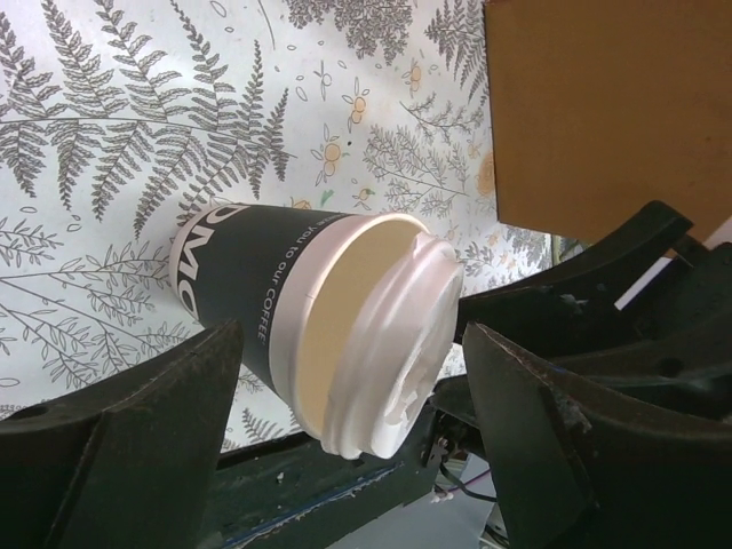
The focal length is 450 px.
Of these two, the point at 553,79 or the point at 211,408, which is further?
the point at 553,79

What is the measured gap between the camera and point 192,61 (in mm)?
200

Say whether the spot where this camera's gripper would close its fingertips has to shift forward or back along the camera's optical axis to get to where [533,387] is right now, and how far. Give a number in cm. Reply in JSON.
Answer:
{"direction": "back", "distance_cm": 5.8}

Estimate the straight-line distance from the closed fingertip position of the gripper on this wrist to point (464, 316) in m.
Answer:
0.083

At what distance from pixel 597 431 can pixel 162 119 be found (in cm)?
20.1

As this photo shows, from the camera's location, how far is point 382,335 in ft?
0.431

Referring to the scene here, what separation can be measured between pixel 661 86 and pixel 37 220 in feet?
1.236

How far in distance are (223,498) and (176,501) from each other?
22.5 centimetres

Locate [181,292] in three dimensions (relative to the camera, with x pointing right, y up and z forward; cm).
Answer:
(-8.2, -0.6, 20.9)

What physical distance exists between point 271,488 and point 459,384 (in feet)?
0.719

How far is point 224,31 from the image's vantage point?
0.206 metres

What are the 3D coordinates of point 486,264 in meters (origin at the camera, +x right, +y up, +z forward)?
(0.140, 0.015, 0.485)

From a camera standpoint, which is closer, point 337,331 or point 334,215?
point 337,331

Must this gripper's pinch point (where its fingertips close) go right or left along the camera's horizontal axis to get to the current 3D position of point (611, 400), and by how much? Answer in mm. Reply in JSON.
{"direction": "right", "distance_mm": 48}

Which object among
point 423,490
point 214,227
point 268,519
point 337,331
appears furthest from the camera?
point 423,490

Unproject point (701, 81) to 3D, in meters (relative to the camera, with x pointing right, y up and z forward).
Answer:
(0.225, 0.129, 0.290)

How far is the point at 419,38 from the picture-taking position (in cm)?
30.6

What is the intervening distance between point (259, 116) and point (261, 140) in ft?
0.040

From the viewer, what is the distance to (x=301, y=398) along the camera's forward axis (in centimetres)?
13.9

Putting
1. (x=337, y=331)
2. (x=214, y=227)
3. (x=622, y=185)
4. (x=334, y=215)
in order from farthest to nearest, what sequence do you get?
(x=622, y=185)
(x=214, y=227)
(x=334, y=215)
(x=337, y=331)

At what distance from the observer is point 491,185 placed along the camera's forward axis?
443 millimetres

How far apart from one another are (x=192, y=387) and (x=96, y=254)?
12.0 centimetres

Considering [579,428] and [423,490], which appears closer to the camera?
[579,428]

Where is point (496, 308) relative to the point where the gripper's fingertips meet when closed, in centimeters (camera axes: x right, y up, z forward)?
(6.7, 0.4, 6.1)

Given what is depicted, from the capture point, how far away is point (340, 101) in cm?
26.9

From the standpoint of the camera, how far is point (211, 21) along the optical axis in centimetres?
20.1

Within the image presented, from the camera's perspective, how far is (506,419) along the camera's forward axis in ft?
0.353
